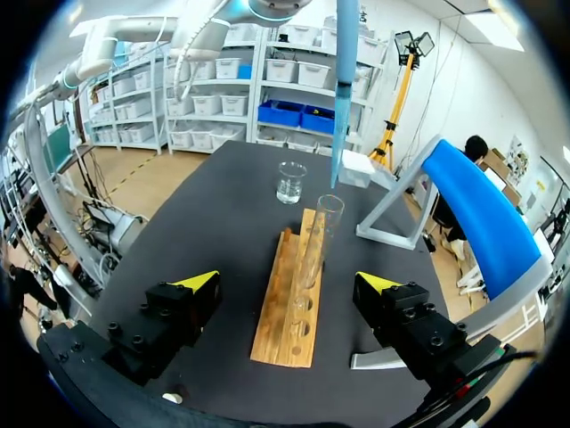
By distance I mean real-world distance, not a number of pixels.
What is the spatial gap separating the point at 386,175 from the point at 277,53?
1.920 m

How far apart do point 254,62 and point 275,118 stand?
61.5cm

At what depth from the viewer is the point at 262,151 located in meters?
0.675

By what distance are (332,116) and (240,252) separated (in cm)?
197.4

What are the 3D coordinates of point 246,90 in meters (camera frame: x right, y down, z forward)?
(-0.519, -1.432, 1.927)

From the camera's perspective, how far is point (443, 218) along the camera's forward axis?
3.960 ft

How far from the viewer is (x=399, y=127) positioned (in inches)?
76.74

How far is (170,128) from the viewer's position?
6.422 ft

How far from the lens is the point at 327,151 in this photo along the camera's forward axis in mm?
2005

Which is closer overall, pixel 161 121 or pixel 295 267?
pixel 295 267

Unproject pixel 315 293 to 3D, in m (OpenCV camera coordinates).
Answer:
(0.032, 0.101, 0.204)

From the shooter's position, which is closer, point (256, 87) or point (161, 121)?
point (256, 87)

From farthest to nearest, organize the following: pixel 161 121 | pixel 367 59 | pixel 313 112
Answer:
pixel 161 121, pixel 313 112, pixel 367 59

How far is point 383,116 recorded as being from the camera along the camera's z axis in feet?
6.307

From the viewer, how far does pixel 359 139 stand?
5.789 feet

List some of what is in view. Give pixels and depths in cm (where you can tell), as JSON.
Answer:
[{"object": "glass test tube", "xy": [316, 241]}, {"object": "rack", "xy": [289, 308], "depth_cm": 18.8}, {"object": "white tip box", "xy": [360, 167], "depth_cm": 54.0}, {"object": "blue pipette stand", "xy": [481, 223]}, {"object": "beaker", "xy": [289, 183]}]

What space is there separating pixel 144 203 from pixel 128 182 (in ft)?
1.923

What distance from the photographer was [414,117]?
180.5 cm
